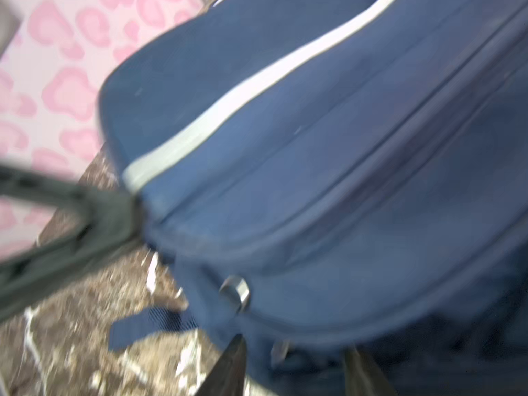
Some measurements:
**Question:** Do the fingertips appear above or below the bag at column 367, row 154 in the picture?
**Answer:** Below

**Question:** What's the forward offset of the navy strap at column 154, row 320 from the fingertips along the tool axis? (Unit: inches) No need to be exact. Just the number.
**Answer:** 4

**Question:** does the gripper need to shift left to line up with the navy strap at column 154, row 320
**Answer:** Yes

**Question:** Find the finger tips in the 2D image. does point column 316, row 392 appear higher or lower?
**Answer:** Lower

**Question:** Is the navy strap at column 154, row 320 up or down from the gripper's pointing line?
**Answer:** down

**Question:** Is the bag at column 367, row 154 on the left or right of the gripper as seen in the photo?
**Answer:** right

